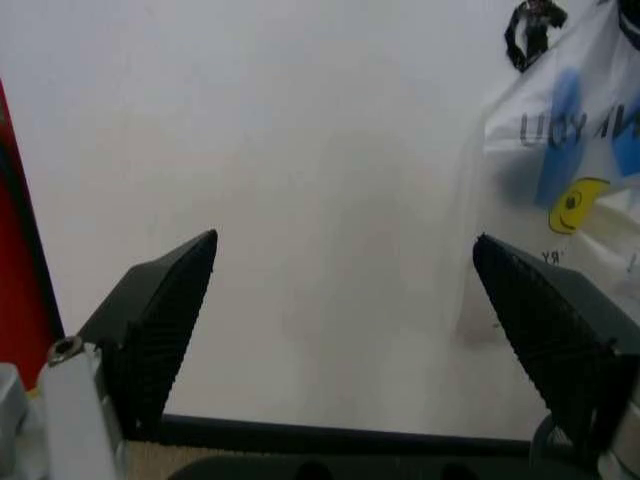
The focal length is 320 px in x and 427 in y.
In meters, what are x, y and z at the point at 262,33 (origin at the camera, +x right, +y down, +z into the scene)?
(-0.069, -0.193, 0.400)

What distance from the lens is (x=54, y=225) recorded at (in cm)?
49.3

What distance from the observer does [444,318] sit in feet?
1.636

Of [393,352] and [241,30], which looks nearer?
[241,30]

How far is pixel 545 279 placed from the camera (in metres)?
0.092

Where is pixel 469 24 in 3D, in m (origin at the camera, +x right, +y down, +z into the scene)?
(0.181, -0.195, 0.387)

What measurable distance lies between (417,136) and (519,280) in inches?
13.85

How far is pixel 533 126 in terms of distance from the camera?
1.312ft

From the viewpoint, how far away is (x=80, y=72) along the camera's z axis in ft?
1.395

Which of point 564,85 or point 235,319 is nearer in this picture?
point 564,85

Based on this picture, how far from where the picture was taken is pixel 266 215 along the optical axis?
1.536 ft

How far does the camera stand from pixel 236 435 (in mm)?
589

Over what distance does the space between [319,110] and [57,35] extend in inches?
13.54

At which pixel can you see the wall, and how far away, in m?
[300, 201], 0.459 m

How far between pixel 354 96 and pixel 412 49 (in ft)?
0.265

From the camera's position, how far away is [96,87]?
1.410 feet

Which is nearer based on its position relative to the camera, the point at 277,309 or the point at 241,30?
the point at 241,30

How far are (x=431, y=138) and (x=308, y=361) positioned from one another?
32.0cm
